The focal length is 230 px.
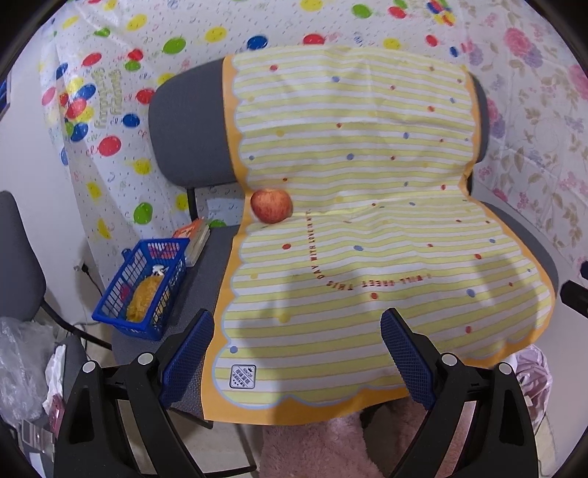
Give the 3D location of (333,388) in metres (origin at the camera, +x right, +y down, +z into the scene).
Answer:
(0.038, 0.139, 0.198)

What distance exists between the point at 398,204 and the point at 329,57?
33.8 centimetres

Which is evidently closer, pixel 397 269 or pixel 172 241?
pixel 397 269

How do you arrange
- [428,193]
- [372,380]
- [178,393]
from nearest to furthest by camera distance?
[178,393] < [372,380] < [428,193]

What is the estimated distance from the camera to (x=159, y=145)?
382 mm

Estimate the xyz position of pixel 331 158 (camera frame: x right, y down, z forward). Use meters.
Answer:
(0.068, -0.178, 0.408)

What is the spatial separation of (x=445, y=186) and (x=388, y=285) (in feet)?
1.294

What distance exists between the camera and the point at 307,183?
0.444 m

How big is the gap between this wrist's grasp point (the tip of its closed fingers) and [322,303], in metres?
0.149

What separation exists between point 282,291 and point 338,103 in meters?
0.340

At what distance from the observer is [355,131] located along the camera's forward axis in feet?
1.236

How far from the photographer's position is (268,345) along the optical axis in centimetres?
24.2

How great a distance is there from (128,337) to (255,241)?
0.272 m

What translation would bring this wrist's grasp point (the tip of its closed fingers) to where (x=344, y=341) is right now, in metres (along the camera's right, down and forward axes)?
(0.054, 0.064, 0.100)

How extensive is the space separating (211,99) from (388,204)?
0.422 m

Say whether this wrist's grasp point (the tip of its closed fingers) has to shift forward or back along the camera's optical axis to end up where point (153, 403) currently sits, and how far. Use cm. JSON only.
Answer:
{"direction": "back", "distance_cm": 8.4}

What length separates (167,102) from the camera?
1.130 ft

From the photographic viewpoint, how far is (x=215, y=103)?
352 millimetres

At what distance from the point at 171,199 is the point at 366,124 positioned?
0.446m

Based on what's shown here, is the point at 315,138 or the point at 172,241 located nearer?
the point at 172,241

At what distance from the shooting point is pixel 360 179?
448 millimetres

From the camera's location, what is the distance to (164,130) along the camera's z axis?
1.209 feet

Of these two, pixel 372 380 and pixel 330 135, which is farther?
pixel 330 135

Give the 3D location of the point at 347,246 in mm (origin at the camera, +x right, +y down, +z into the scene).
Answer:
(80, -7, 343)

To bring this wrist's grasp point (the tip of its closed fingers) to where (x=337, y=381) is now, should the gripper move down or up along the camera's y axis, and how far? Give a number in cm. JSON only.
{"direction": "down", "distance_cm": 9.9}

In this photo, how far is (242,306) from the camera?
11.43 inches

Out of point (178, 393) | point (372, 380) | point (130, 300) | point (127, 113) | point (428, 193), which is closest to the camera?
point (178, 393)
